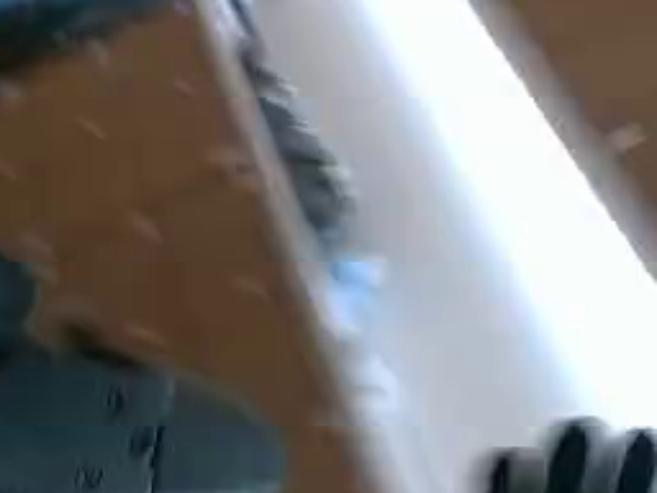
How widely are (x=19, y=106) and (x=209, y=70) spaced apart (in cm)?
52.7

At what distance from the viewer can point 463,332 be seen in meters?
2.19

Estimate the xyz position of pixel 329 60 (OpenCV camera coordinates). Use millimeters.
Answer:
(1, -498, 2676)

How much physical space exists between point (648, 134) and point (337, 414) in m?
0.80

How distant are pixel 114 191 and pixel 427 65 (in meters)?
0.85

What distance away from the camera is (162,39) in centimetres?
259.3

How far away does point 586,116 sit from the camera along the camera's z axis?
2.02 m

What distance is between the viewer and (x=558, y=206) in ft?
7.12

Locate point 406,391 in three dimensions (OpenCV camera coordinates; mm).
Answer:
(160, 301, 2150)

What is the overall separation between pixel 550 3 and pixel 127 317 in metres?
1.14

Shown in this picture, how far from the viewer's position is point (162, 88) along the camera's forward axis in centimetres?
250.0

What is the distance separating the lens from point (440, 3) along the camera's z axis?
2.62 metres

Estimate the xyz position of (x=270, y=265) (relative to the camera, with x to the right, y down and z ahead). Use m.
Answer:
(-0.126, 0.039, 2.164)

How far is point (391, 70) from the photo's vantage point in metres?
2.59

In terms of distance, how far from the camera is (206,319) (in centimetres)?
212.5

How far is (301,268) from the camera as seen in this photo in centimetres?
216.0

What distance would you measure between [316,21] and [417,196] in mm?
663

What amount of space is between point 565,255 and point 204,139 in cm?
87.0
